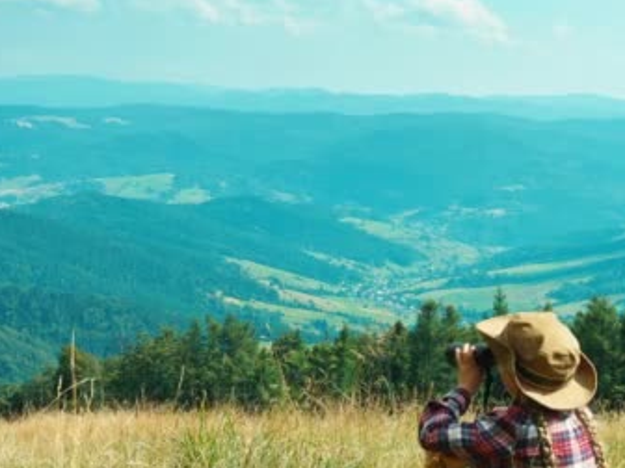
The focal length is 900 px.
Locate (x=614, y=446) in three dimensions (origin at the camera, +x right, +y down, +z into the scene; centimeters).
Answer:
(220, 155, 650)

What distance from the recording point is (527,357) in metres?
3.75

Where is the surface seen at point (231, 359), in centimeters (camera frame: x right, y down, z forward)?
(-530, 823, 5862)

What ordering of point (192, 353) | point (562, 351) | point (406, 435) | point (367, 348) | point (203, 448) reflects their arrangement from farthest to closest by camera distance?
point (192, 353), point (367, 348), point (406, 435), point (203, 448), point (562, 351)

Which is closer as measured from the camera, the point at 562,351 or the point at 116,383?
the point at 562,351

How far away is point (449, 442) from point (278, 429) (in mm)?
2230

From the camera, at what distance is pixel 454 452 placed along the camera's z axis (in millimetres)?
3884

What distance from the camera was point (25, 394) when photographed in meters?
62.0

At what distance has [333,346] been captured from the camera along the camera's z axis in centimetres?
5984

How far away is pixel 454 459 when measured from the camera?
4.06 metres

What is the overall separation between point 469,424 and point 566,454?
43cm

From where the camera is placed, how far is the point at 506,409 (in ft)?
12.7

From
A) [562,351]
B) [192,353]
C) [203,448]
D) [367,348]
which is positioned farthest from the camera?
[192,353]

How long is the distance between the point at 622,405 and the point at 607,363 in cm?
3934

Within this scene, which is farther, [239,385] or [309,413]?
[239,385]

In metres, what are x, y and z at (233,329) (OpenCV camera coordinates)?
(-5.54, 6.73, 62.84)

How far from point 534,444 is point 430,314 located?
183 ft

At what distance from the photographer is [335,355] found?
55.7 metres

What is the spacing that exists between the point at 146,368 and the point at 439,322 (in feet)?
66.5

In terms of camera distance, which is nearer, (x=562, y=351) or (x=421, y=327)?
(x=562, y=351)

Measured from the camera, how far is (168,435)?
6058mm

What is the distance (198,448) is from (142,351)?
6060 cm

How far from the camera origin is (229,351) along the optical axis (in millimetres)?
62245
